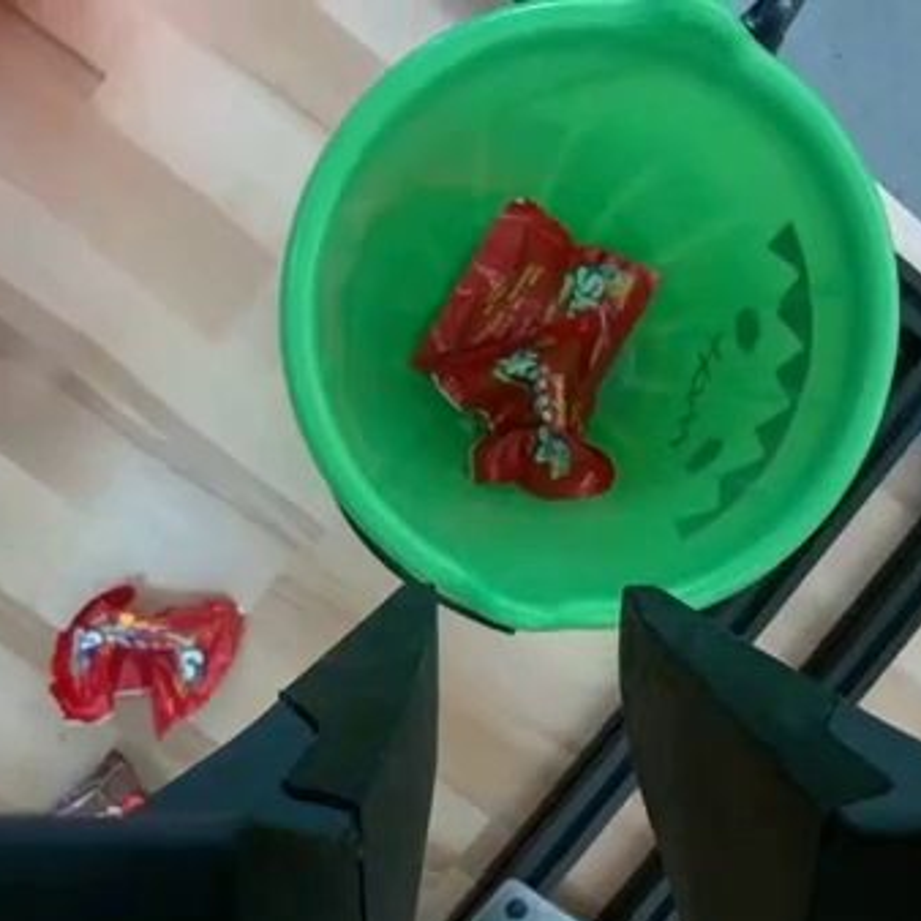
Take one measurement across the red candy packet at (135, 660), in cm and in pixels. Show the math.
True size: about 6.4 cm
Edges: (56, 651), (224, 671)
Apparent size = sqrt((224 - 56)^2 + (671 - 651)^2) = 169 px
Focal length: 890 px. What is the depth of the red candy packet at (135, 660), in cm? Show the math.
Distance = focal length * true size / apparent size = 890 * 6.4 / 169 = 33.7 cm
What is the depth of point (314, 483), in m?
0.367
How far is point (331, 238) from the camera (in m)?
0.234
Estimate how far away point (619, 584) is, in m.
0.254
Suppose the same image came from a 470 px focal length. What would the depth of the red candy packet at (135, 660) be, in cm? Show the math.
Distance = focal length * true size / apparent size = 470 * 6.4 / 169 = 17.8 cm
